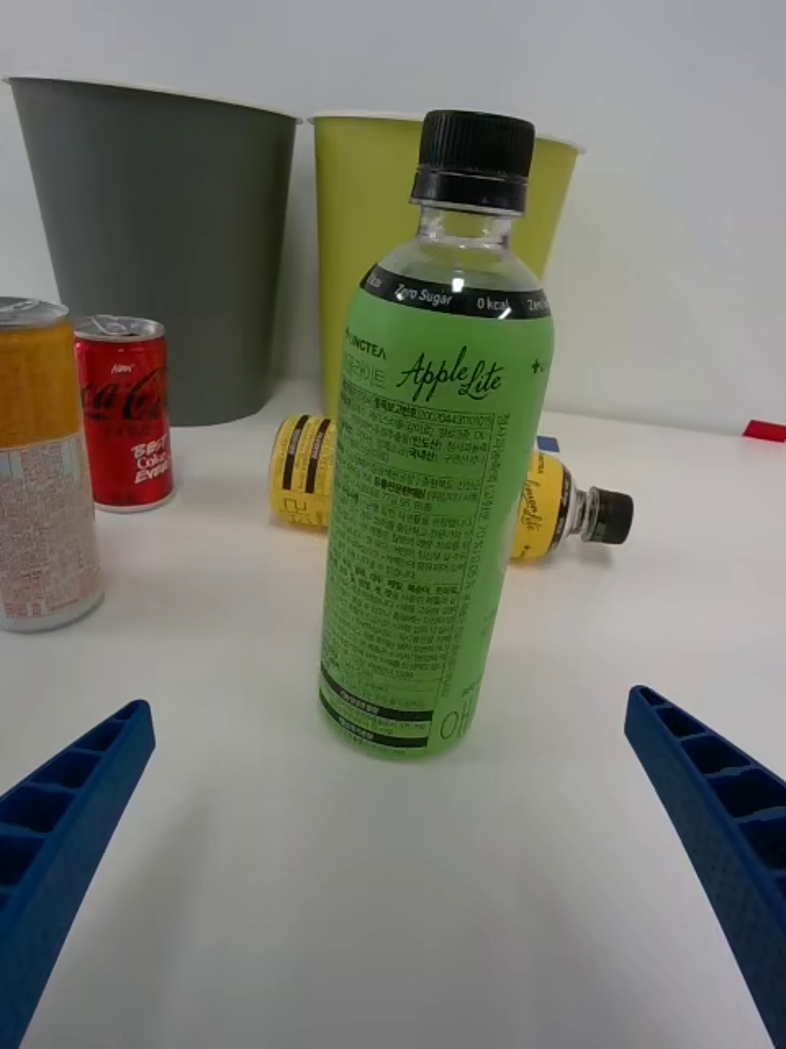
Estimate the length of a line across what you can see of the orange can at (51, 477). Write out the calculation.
True size ≈ 13.5 cm
Opposite edges: (51, 304), (51, 628)
Size in the image = 628 - 304 = 324 px
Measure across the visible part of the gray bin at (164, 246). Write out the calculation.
True size ≈ 17.1 cm
Opposite edges: (48, 246), (281, 269)
Size in the image = √((281 - 48)² + (269 - 246)²) = 234 px
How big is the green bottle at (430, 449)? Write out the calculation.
True size ≈ 20.2 cm
Opposite edges: (379, 754), (486, 116)
Size in the image = √((486 - 379)² + (754 - 116)²) = 647 px
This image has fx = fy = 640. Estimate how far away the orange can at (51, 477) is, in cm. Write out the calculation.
Depth = focal length × true size / size in the image = 640 × 13.5 / 324 = 26.7 cm
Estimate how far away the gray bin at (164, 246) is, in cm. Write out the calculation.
Depth = focal length × true size / size in the image = 640 × 17.1 / 234 = 46.8 cm
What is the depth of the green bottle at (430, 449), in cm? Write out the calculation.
Depth = focal length × true size / size in the image = 640 × 20.2 / 647 = 20.0 cm
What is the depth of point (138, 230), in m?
0.431
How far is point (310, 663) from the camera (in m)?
0.283
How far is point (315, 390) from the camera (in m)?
0.639
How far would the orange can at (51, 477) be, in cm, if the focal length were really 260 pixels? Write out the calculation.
Depth = focal length × true size / size in the image = 260 × 13.5 / 324 = 10.8 cm
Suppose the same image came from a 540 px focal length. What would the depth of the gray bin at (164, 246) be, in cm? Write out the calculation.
Depth = focal length × true size / size in the image = 540 × 17.1 / 234 = 39.5 cm
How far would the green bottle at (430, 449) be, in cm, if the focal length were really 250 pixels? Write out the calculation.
Depth = focal length × true size / size in the image = 250 × 20.2 / 647 = 7.8 cm
